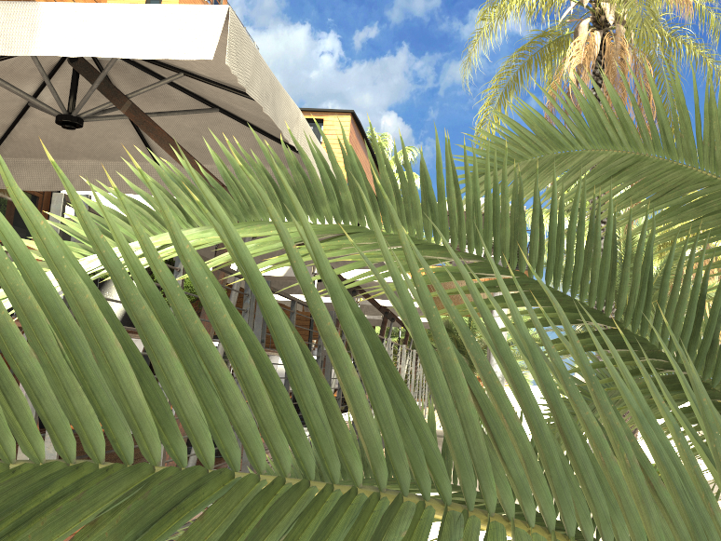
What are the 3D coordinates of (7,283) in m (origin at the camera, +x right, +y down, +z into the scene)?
(-0.25, 0.01, 0.61)

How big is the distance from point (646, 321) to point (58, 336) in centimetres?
113

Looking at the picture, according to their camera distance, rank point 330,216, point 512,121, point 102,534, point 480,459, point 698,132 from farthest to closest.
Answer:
1. point 512,121
2. point 698,132
3. point 330,216
4. point 480,459
5. point 102,534

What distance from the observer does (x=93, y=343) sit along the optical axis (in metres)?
0.59

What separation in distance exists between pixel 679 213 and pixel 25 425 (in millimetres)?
1897

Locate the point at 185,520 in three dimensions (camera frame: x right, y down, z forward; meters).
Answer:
(-0.10, 0.14, 0.49)

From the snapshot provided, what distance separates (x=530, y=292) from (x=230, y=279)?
9845 mm

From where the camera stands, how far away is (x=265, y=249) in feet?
5.15

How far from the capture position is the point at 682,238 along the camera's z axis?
2378 centimetres

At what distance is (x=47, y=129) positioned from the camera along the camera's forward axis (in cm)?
523

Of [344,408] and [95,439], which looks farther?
[344,408]

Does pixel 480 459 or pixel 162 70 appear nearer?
pixel 480 459

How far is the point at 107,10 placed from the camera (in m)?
3.00

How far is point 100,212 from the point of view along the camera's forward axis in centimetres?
193

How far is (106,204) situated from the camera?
653cm

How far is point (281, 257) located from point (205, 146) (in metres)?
3.83

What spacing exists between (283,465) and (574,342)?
0.33 metres

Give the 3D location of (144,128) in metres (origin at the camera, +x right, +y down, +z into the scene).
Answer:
(-1.08, -0.71, 4.20)

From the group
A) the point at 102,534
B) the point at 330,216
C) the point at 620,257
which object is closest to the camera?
the point at 102,534

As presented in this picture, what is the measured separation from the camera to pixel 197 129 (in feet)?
16.5

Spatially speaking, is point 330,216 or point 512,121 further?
point 512,121

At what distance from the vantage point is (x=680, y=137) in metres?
2.25

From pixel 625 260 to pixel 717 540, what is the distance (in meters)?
0.91
